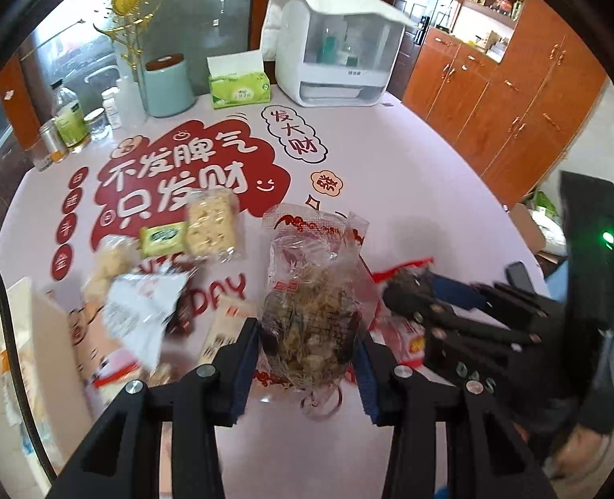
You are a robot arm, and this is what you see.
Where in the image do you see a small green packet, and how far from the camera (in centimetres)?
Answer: [163, 239], 26.2 cm
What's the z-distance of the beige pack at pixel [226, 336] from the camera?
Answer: Roughly 22.2 cm from the viewpoint.
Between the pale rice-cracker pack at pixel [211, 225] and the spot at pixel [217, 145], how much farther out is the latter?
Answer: Roughly 12.1 cm.
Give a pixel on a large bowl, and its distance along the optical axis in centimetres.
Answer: I can't answer that: there isn't a large bowl in the photo.
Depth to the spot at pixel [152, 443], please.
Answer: Estimated at 4.6 cm.
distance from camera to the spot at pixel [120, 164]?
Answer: The spot at pixel [120, 164] sits about 34.2 cm away.
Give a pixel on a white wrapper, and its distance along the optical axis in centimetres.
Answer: [141, 307], 18.5 cm
